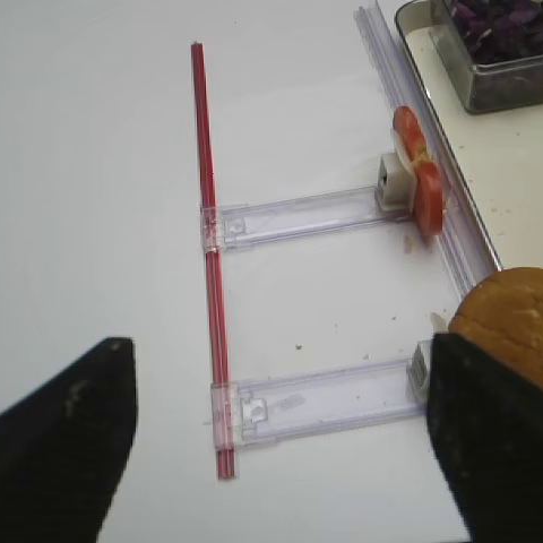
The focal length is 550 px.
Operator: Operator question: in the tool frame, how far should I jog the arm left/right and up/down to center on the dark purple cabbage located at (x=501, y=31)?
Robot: 7.5 inches right, 2.6 inches up
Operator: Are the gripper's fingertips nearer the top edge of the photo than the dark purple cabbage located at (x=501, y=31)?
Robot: no
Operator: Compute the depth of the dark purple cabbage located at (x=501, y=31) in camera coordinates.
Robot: 18.5 inches
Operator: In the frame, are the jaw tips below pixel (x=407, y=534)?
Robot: no
